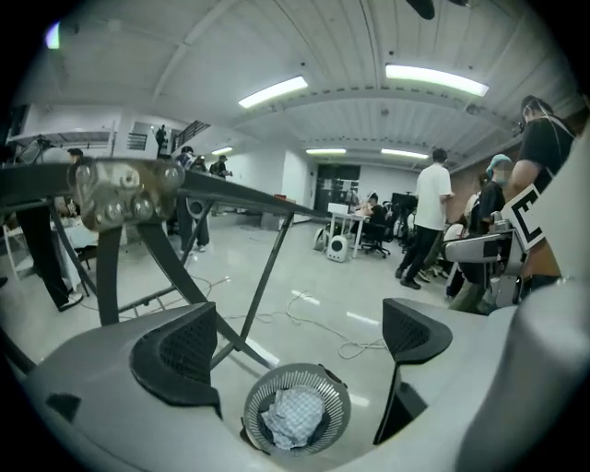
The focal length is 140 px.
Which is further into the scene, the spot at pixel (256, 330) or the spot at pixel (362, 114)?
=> The spot at pixel (362, 114)
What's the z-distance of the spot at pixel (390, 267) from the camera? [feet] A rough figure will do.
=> 7 feet
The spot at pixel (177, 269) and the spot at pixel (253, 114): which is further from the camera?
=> The spot at pixel (253, 114)
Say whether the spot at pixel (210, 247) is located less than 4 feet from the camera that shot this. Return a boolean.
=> False
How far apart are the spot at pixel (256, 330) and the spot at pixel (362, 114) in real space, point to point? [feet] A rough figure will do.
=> 12 feet
